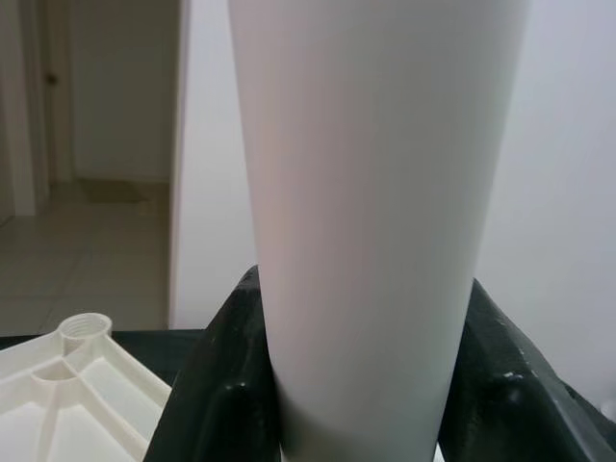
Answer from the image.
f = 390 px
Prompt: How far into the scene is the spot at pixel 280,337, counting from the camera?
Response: Around 5.9cm

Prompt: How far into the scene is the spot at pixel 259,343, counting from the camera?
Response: Around 6.1cm

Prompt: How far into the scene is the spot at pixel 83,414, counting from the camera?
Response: Around 38.6cm

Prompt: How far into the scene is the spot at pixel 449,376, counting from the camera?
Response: Around 6.2cm

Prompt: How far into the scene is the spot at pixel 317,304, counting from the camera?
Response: Around 5.4cm

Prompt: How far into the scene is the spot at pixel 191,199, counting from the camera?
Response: Around 54.7cm

